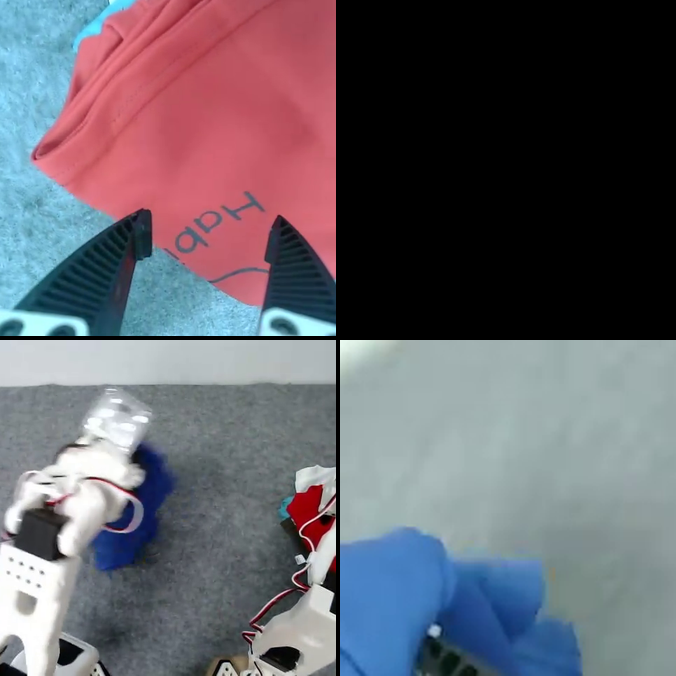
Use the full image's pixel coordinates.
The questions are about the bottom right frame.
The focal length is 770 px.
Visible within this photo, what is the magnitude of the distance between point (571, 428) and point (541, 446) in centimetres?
1.7

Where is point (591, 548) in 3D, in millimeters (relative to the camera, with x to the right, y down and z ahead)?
(36, 17, 344)

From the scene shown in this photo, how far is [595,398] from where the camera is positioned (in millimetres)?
378

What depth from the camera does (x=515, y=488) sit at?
359 millimetres

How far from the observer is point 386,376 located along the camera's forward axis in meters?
0.392

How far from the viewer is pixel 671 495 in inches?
13.91

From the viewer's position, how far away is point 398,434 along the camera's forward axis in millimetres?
376

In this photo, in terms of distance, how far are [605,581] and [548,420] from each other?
0.085m

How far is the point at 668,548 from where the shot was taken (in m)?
0.343

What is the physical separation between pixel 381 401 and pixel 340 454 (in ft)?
0.115

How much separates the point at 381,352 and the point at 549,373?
8.8 centimetres

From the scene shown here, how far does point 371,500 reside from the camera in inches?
14.21

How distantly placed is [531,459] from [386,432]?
72 millimetres

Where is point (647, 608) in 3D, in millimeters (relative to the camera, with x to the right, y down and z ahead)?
(58, 42, 331)

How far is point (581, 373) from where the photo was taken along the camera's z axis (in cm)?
38.5

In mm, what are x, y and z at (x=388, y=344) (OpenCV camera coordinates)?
(-62, -86, 401)

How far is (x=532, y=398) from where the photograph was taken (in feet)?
1.247
